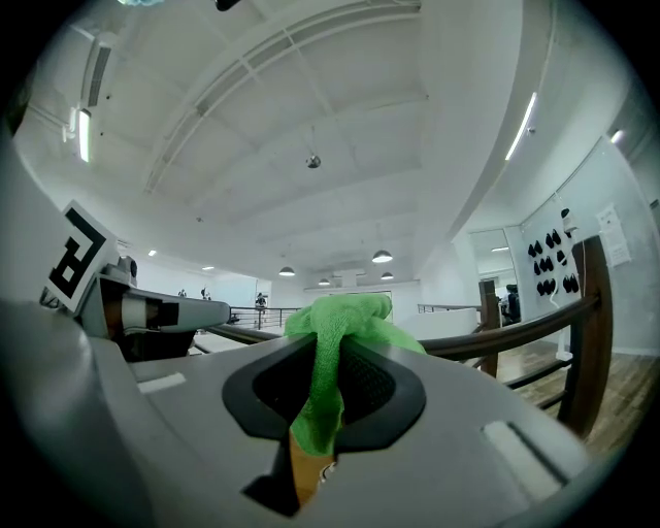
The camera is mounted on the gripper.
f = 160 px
* **point <375, 166> observed depth:** 2.7 m
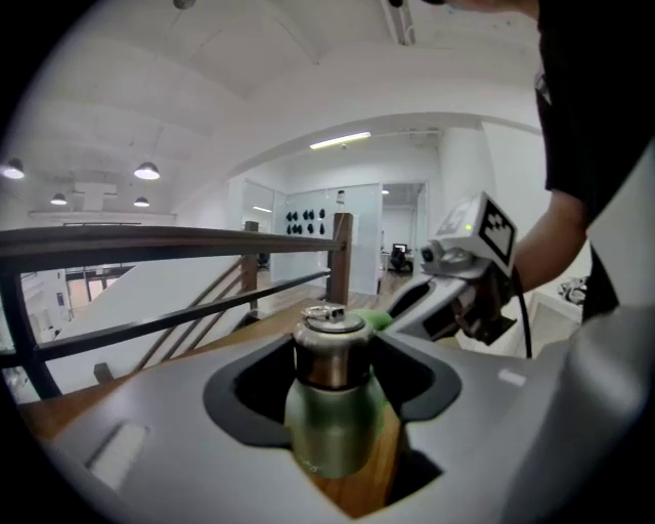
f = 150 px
* **point <206, 297> observed depth:** 1.5 m
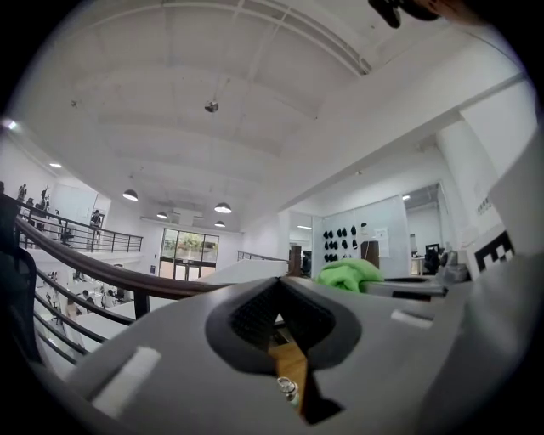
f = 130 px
* **point <224, 245> observed depth:** 6.2 m
